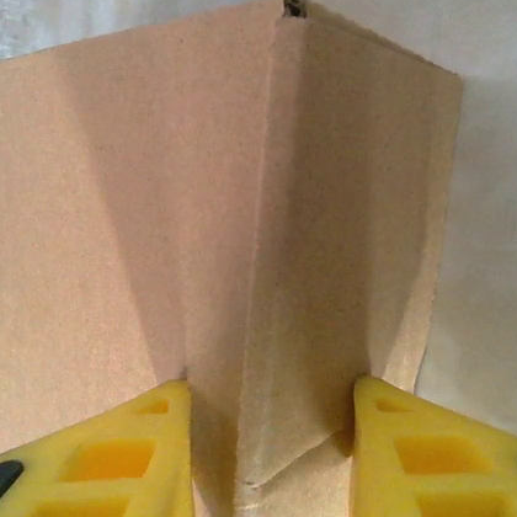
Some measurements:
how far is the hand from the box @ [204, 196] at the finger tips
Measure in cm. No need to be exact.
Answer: 4
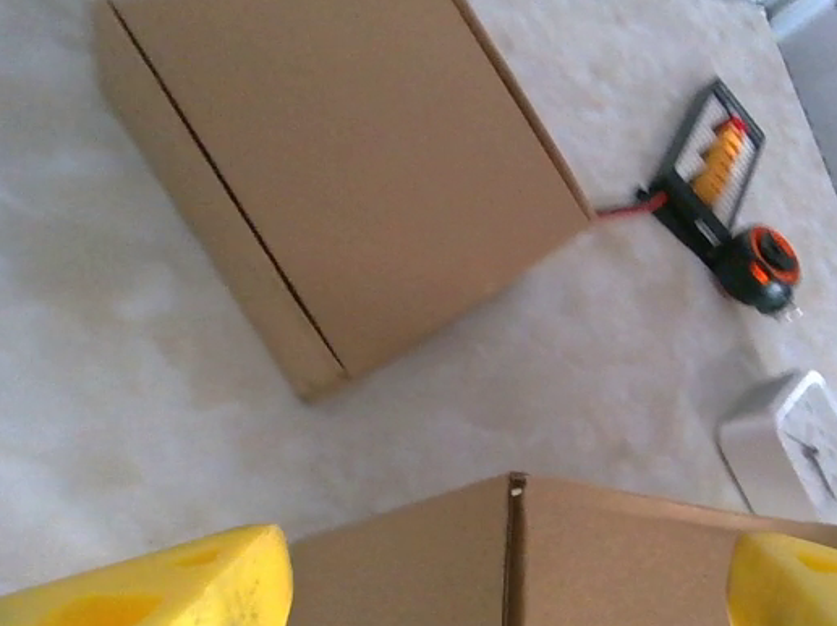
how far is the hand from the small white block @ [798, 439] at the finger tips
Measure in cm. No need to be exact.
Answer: 36
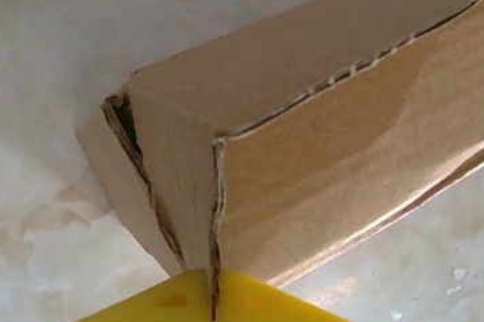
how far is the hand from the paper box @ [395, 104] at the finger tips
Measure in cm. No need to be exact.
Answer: 5
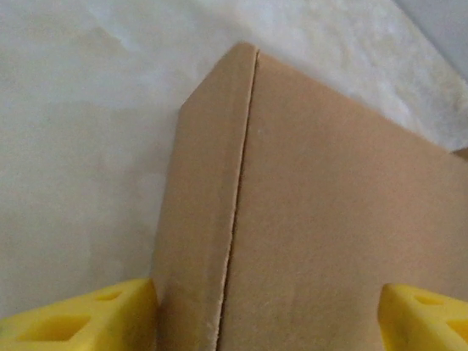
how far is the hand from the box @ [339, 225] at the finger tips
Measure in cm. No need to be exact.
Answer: 3
